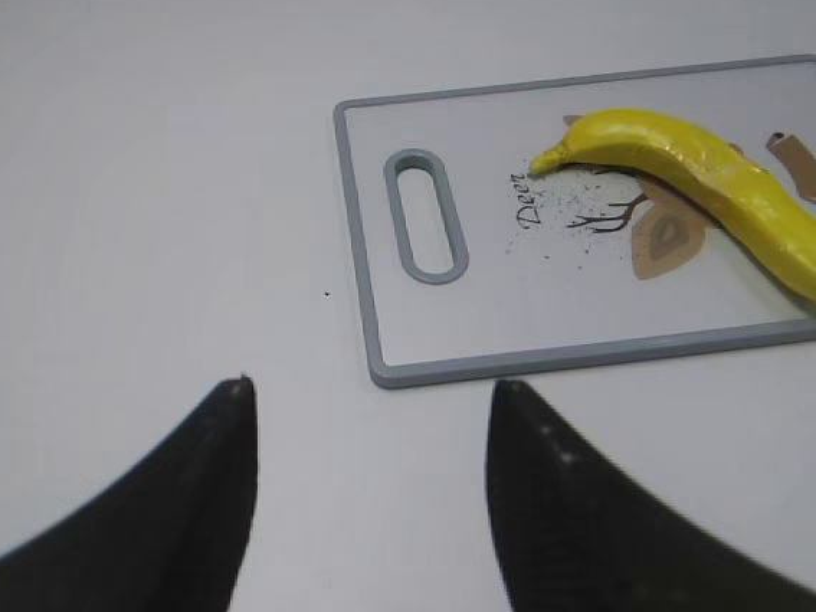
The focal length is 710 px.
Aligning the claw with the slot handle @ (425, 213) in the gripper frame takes 37 millimetres right and 59 millimetres down.
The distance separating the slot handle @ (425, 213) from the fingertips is 309 millimetres.
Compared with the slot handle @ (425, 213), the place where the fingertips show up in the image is lower.
